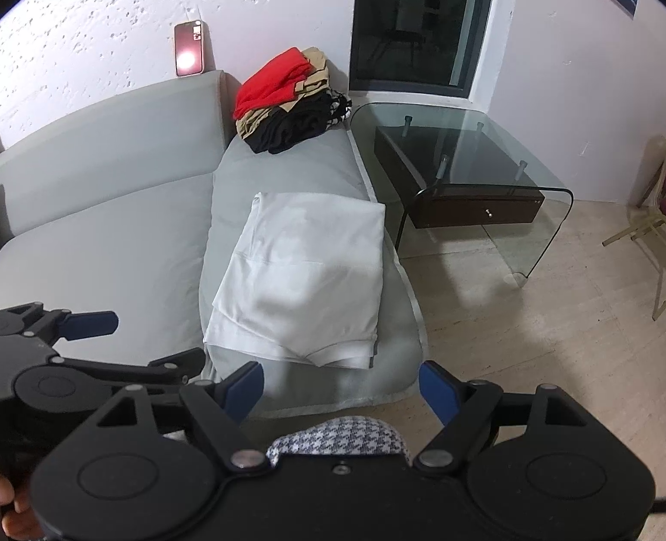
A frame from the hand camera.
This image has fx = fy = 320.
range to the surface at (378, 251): 0.431 meters
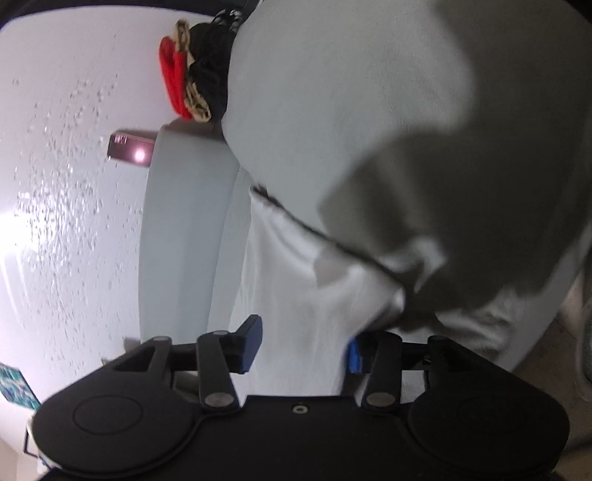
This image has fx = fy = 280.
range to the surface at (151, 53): 0.511 meters
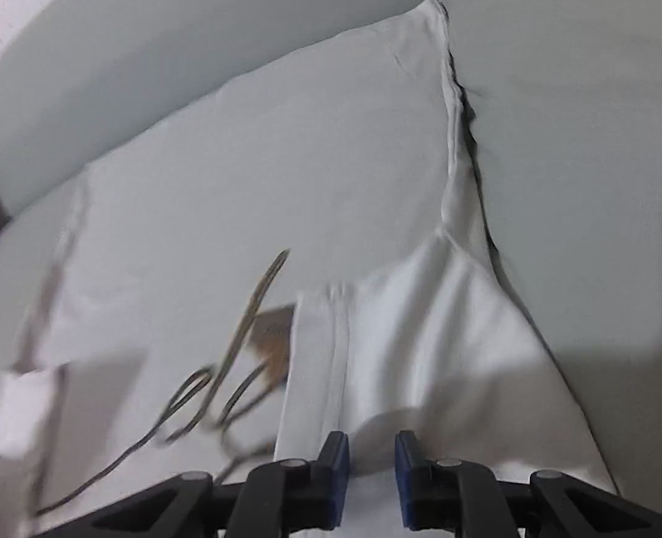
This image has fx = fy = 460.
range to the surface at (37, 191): 0.675 meters
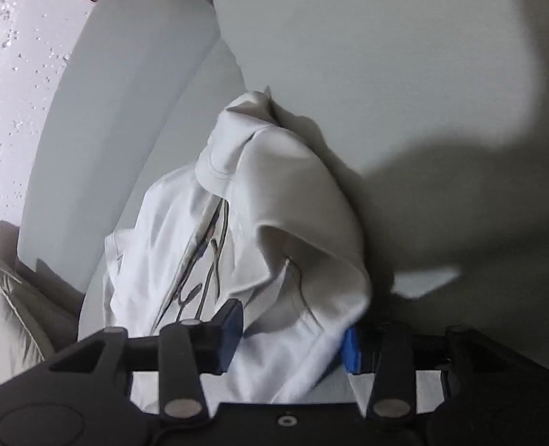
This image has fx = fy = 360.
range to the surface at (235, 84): 0.372 meters
